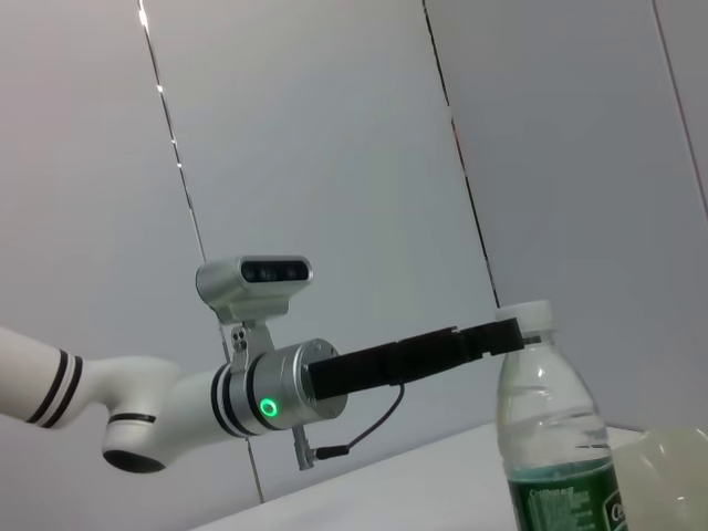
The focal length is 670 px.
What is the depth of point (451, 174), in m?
0.985
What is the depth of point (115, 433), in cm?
54.3
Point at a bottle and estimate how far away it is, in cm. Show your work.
Position in the image: (551, 431)
Opposite edges: (498, 432), (598, 411)
Span in the image = √((598 − 498)² + (432 − 411)²) = 102 px
Real span ≈ 6.2 cm
Distance from the camera = focal length × real span / span in the image = 670 × 6.2 / 102 = 40.7 cm
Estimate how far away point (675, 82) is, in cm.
62.8
